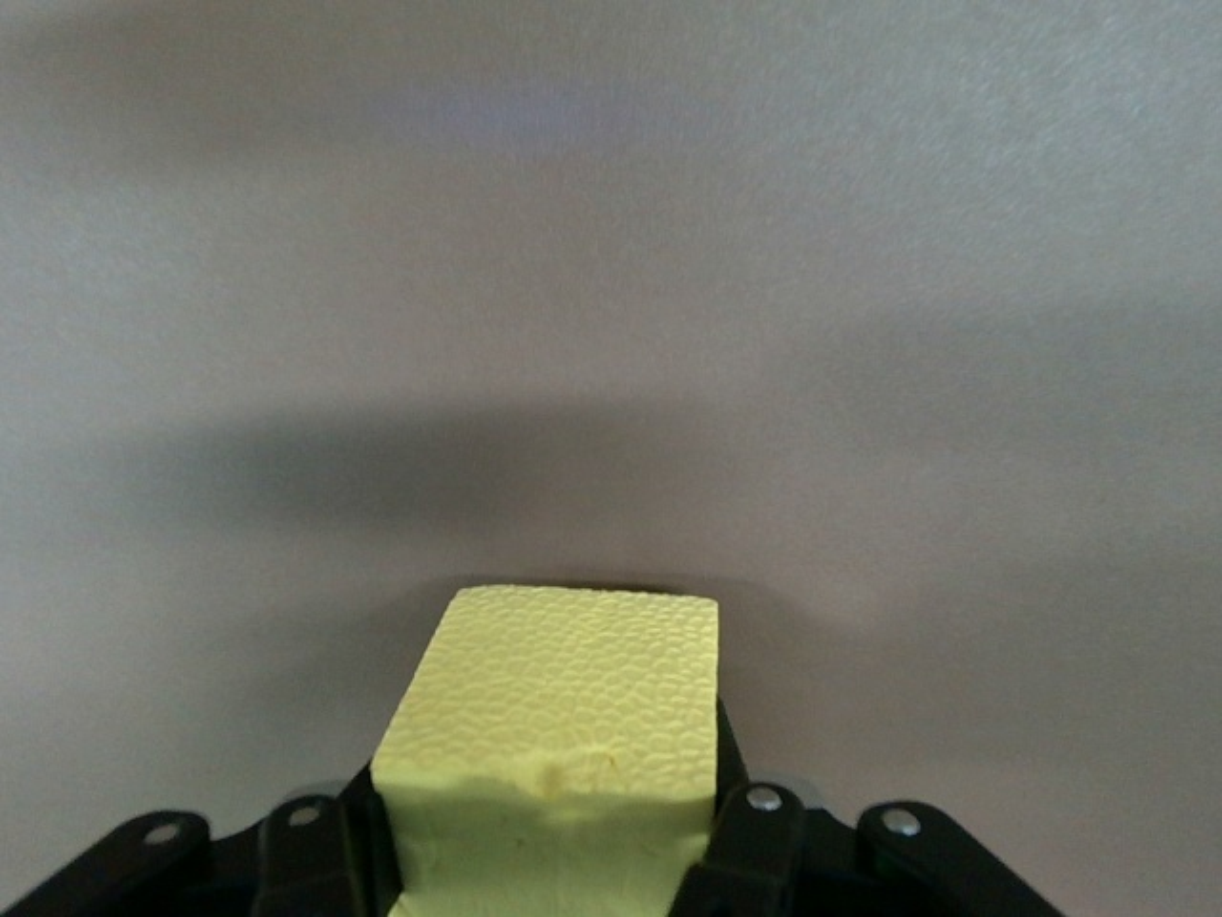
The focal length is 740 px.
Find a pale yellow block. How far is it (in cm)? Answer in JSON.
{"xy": [545, 763], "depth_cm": 11.7}
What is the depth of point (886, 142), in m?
0.156
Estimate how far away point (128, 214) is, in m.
0.185
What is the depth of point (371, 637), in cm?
20.6
